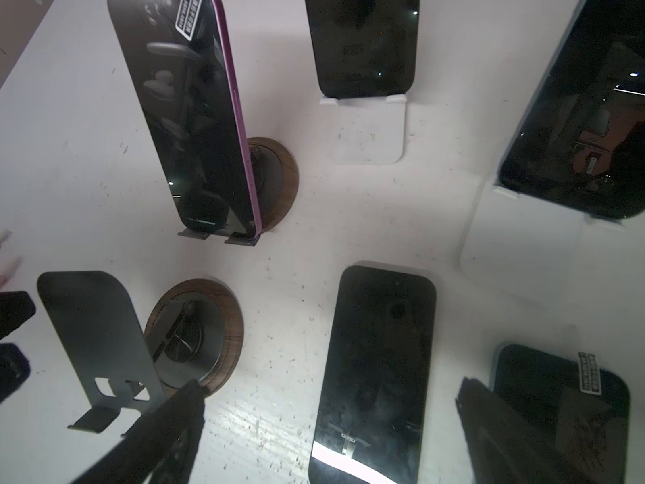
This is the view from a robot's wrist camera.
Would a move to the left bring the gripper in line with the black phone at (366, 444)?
no

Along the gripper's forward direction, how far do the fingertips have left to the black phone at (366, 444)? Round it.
around 5 cm

